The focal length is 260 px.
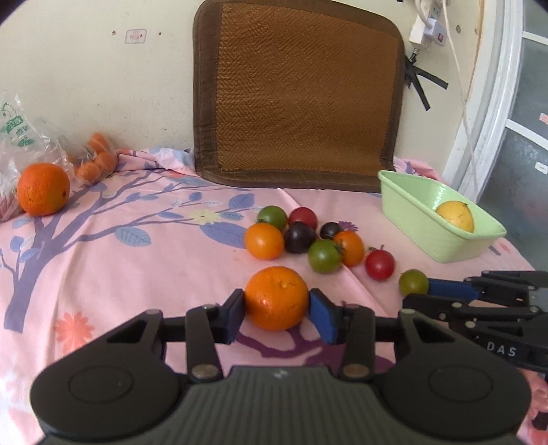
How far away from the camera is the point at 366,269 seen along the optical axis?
214 millimetres

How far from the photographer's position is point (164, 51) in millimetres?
279

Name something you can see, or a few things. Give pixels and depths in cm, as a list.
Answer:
- orange (277, 297): 13.9 cm
- woven brown mat (301, 96): 37.4 cm

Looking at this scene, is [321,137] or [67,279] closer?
[67,279]

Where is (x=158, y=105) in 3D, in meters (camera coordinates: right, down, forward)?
(-0.191, -0.203, 0.330)

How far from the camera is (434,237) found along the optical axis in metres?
0.250

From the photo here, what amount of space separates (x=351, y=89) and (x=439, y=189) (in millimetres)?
235

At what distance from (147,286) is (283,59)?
370 millimetres

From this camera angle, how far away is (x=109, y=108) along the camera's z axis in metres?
0.298

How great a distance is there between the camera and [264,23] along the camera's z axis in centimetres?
28.4

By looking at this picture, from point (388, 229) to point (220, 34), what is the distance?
36.6 centimetres

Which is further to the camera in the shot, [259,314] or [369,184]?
[369,184]

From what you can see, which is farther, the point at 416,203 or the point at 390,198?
the point at 390,198

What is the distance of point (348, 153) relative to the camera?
45.3cm

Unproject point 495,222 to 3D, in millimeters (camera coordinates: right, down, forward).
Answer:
(322, -19, 282)

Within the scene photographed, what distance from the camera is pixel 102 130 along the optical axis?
314mm

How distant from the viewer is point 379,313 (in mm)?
177

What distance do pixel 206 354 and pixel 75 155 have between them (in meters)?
0.377
